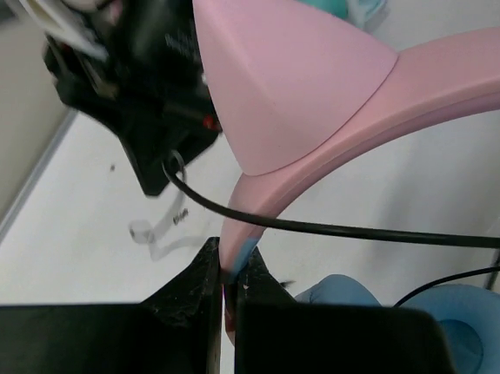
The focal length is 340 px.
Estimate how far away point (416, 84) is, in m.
0.077
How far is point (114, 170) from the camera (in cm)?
57.4
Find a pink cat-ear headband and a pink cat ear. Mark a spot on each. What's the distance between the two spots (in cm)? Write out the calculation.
Pink cat-ear headband: at (310, 93), depth ≈ 8.1 cm
Pink cat ear: at (291, 71), depth ≈ 8.2 cm
Gap in the image plane ≈ 0.7 cm
Depth gap = 8.2 − 8.1 = 0.1 cm
Distance = √(gap in the image plane² + depth gap²) = √(0.7² + 0.1²) = 0.7 cm
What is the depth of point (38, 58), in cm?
58.9
